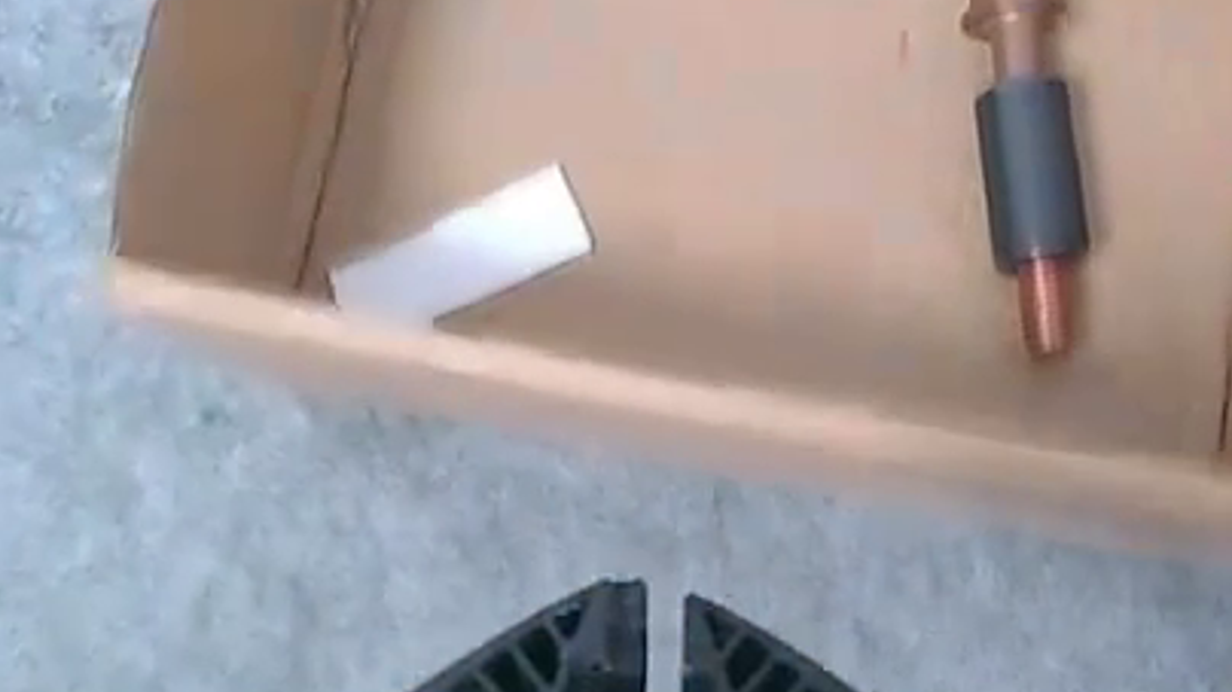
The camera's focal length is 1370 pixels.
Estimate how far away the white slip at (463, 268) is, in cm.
26.8
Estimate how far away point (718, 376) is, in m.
0.263
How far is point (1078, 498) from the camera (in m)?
0.192
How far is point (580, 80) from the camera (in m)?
0.275
